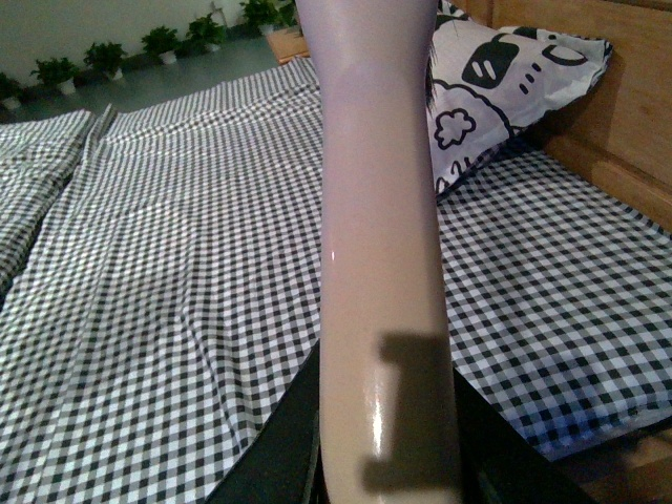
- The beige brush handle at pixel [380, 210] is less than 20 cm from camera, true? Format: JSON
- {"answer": true}
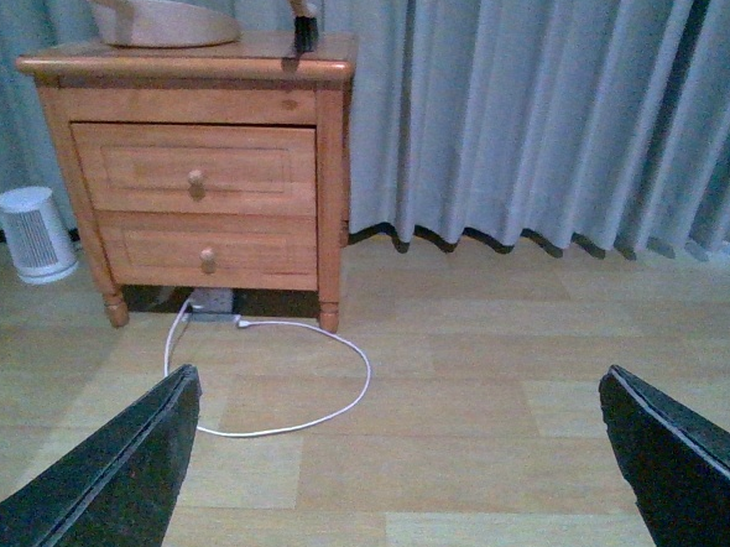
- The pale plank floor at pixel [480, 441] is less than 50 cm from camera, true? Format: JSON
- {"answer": false}
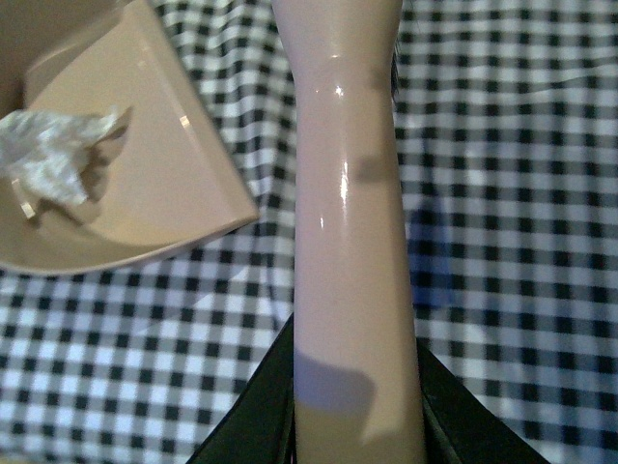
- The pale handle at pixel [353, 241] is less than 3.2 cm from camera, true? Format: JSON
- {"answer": false}
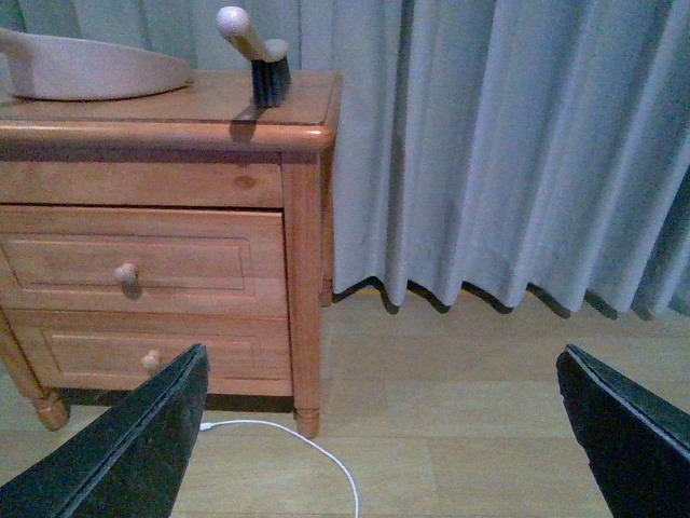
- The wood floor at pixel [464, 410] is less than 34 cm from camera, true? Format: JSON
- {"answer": false}
